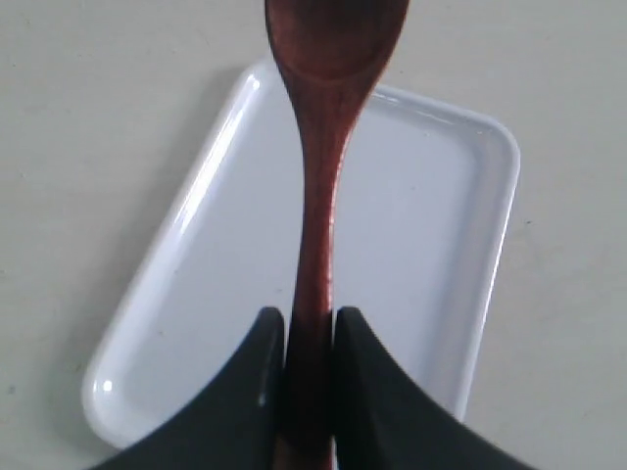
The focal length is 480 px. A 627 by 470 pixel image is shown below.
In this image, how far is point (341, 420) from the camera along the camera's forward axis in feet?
0.32

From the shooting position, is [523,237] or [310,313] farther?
[523,237]

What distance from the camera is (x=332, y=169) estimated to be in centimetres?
11.0

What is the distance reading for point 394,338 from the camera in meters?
0.28

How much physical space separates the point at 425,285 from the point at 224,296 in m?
0.12

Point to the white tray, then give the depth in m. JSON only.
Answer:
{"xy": [411, 255], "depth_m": 0.301}

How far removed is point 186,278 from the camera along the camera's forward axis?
0.29 metres

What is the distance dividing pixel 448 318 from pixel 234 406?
0.23m

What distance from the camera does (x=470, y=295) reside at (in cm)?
29.0

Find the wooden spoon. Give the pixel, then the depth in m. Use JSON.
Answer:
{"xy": [323, 176], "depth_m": 0.109}

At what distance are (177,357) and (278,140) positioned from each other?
0.500 ft

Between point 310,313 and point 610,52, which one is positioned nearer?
point 310,313

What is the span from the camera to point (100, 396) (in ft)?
0.86

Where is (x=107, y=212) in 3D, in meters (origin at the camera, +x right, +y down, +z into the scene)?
(-0.130, -0.001, 0.310)

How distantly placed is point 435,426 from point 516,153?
0.28 meters

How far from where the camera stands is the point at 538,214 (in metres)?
0.31

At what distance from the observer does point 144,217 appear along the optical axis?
309 millimetres

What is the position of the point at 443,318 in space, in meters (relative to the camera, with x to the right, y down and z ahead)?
(0.078, 0.062, 0.287)

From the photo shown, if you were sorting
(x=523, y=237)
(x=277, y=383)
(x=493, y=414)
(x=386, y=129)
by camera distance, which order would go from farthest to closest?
(x=386, y=129)
(x=523, y=237)
(x=493, y=414)
(x=277, y=383)
